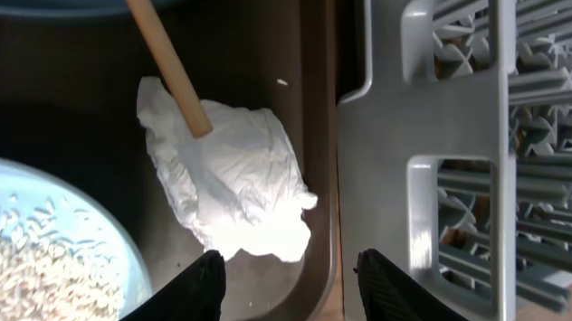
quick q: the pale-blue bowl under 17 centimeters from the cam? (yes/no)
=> Yes.
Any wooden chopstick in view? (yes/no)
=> Yes.
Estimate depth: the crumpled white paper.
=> Approx. 14.2 centimeters.
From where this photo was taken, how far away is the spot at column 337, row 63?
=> Approx. 18.4 centimeters.
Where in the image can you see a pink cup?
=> I can't tell, because I don't see any pink cup.
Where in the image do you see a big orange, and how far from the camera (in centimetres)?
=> I don't see any big orange in this image.
